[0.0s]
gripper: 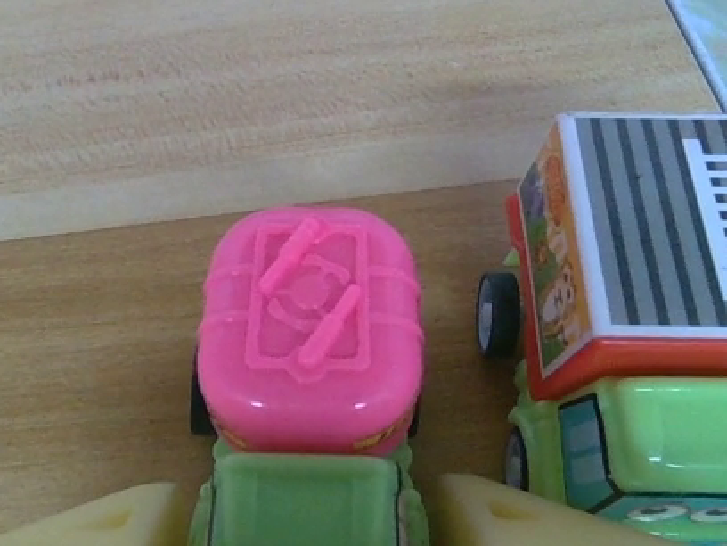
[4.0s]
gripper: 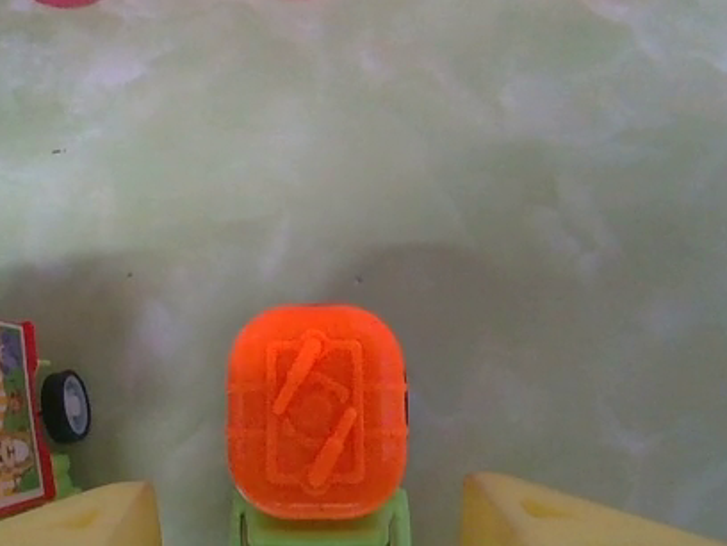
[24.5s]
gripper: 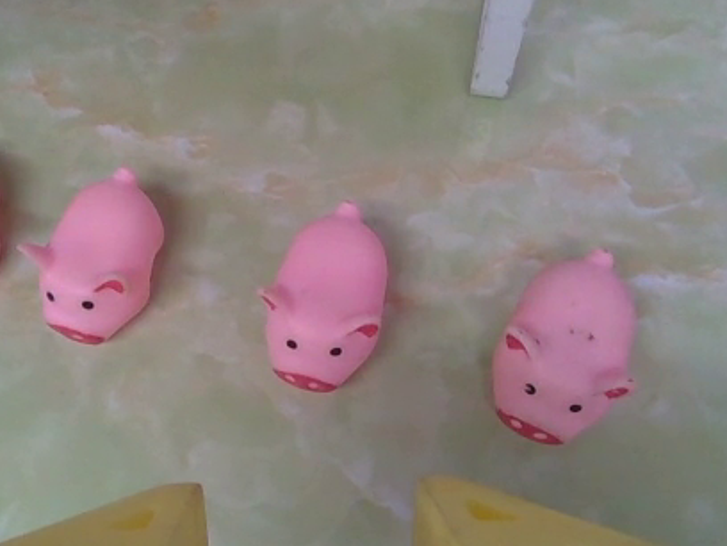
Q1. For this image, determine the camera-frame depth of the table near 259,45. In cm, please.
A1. 24.4 cm

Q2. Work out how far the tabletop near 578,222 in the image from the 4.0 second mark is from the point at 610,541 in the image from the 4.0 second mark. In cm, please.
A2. 7.6 cm

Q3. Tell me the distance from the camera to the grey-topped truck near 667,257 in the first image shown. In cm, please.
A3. 7.9 cm

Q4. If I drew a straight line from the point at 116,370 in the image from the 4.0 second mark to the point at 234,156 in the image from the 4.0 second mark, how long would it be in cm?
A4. 4.8 cm

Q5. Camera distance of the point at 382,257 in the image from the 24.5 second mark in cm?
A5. 19.2 cm

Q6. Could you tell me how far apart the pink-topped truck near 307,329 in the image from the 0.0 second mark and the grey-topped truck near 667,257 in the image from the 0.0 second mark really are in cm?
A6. 4.0 cm

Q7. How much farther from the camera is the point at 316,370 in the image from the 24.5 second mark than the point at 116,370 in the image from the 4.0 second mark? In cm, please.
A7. 5.1 cm

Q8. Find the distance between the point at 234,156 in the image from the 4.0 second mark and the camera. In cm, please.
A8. 13.7 cm

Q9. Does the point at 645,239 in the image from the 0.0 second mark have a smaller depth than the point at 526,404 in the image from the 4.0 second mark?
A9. Yes

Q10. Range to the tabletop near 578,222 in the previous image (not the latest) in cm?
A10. 13.6 cm

